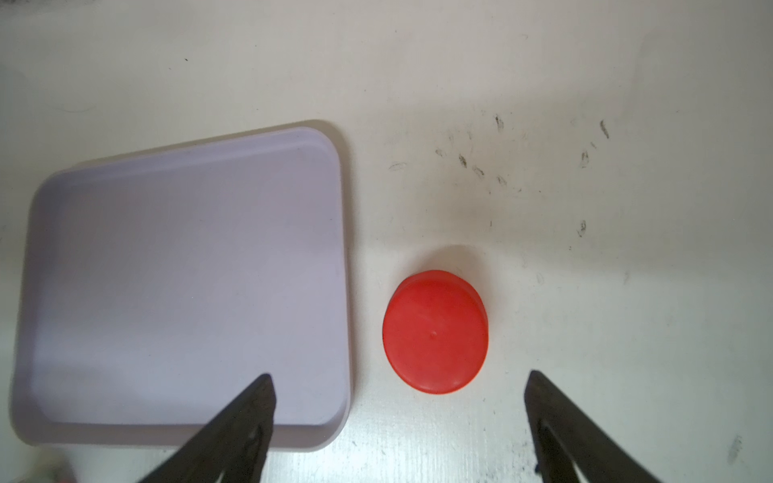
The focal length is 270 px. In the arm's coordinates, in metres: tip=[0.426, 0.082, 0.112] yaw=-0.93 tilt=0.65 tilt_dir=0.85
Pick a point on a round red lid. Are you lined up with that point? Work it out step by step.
Round red lid: at (435, 333)
Spot straight below the gripper: (412, 346)
Gap right in the image ≈ 0.015 m
Gap up in the image ≈ 0.008 m
Image right, in the arm's axes = (cos(yaw), sin(yaw)) = (cos(-0.93), sin(-0.93)) = (0.598, -0.802)
Image up, in the arm's axes = (-sin(yaw), cos(yaw)) = (0.802, 0.598)
Move = gap right × image right + gap up × image up = 0.015 × (0.598, -0.802) + 0.008 × (0.802, 0.598) = (0.015, -0.007) m
New position = tip + move = (0.426, 0.082) + (0.015, -0.007) = (0.441, 0.075) m
Distance to move = √(0.015² + (-0.007)²) = 0.017 m
Lined up (within 0.02 m)? 0.017 < 0.02, so yes
